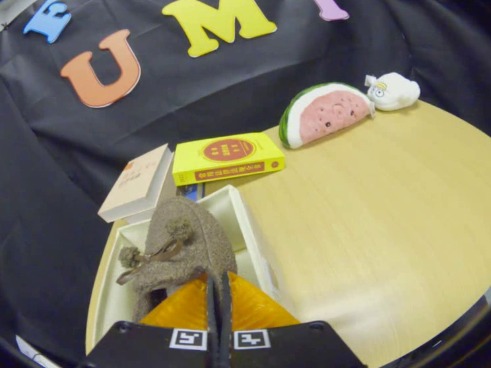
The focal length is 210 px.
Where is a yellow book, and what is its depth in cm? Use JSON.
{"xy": [228, 157], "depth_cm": 50.7}
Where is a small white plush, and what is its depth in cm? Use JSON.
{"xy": [392, 91], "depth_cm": 44.6}
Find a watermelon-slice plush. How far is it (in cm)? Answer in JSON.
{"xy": [325, 113], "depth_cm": 49.8}
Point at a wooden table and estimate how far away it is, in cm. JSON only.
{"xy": [392, 215], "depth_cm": 27.4}
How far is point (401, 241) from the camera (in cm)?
22.9
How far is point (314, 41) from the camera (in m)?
0.616
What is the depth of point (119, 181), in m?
0.550
